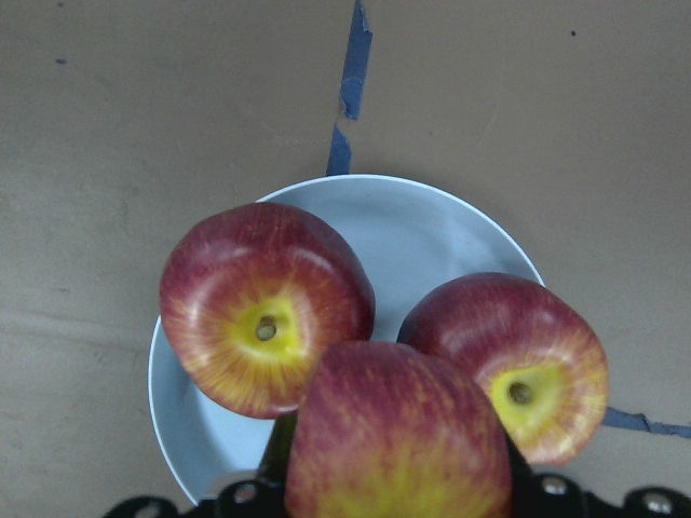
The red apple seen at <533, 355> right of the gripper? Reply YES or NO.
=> YES
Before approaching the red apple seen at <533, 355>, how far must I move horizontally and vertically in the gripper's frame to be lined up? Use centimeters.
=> Go 5.1 centimeters right and 2.4 centimeters up.
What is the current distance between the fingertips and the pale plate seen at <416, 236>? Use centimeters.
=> That's about 9.9 centimeters.
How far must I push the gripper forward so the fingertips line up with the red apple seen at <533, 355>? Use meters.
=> 0.013 meters ahead.
